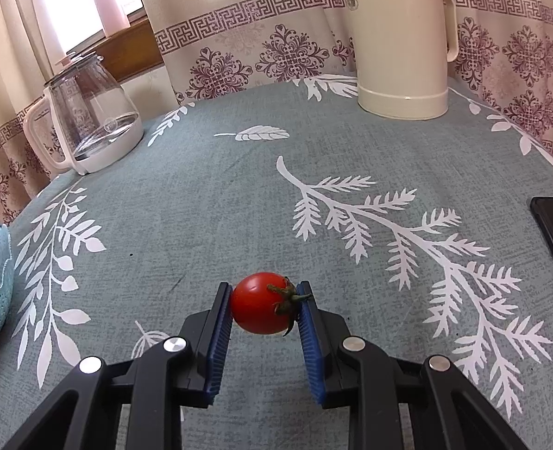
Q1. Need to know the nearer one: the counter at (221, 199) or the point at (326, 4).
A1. the counter at (221, 199)

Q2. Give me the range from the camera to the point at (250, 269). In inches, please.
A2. around 7.2 inches

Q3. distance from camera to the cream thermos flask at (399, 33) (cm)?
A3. around 23.5 centimetres

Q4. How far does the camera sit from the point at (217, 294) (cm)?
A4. around 10.7 centimetres

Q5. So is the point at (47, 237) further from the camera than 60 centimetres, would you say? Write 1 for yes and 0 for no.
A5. 0

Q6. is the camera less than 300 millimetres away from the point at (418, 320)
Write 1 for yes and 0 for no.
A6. 1

